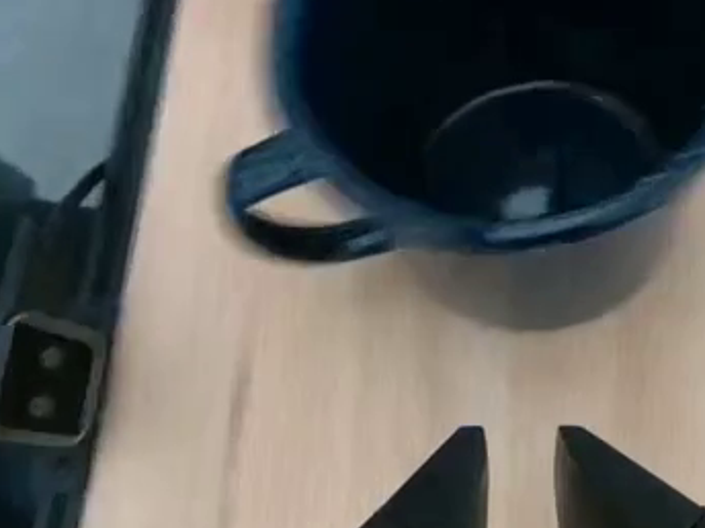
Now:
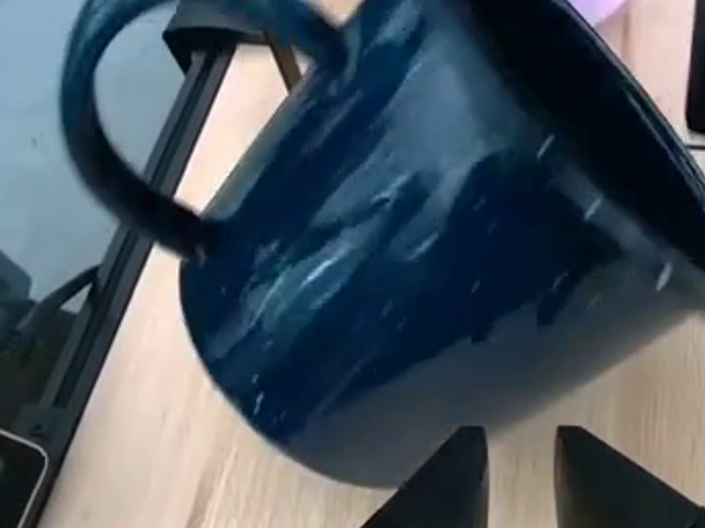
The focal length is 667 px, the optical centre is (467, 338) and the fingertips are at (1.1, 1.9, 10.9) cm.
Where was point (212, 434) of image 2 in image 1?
[244, 303]
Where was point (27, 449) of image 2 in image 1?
[77, 343]
